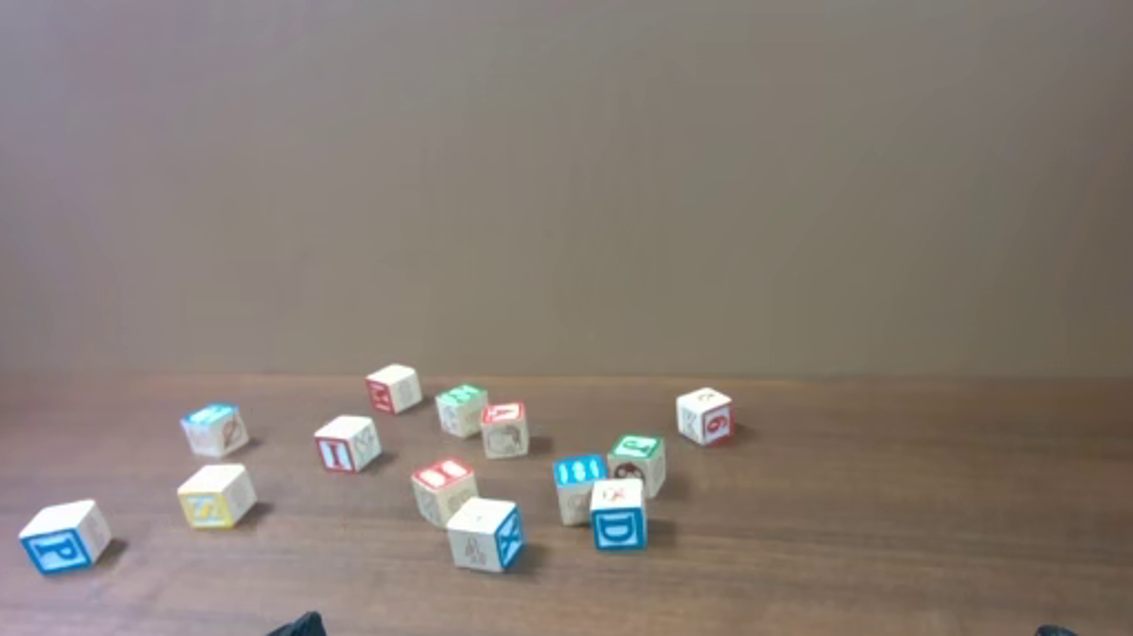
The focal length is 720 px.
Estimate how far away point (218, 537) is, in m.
0.456
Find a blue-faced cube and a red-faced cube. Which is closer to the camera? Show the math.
Blue-faced cube: pixel (65, 535), depth: about 42.6 cm
Red-faced cube: pixel (502, 417), depth: about 51.9 cm
Compare the depths: 42.6 < 51.9
Answer: blue-faced cube
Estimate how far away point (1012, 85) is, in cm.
51.0
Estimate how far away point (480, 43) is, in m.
0.551
